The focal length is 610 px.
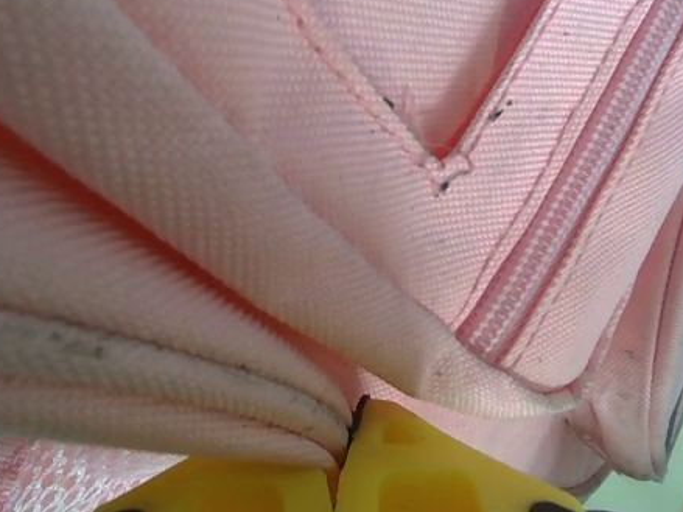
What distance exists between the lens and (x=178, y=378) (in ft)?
0.210

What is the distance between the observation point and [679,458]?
71.7 centimetres

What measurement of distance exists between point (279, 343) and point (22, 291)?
3.0 cm

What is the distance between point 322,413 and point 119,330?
2.9 cm

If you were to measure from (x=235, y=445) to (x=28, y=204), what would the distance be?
3.4cm

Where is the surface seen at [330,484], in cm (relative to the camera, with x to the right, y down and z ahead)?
(-0.1, 2.6, 7.0)

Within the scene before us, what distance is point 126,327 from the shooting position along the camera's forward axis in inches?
2.41

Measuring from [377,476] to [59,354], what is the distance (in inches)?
1.46

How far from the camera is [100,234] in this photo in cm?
6.0

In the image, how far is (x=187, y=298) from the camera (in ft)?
0.216

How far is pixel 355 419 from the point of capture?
3.41 inches

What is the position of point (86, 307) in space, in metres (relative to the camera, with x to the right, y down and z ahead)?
(-0.024, 0.005, 0.058)

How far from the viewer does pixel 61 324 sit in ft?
0.189

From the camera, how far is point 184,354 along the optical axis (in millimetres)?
66

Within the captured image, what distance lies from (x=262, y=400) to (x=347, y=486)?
0.013 m

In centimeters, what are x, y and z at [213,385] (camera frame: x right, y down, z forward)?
(-1.4, 1.4, 6.7)

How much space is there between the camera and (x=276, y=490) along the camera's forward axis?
6.8 centimetres
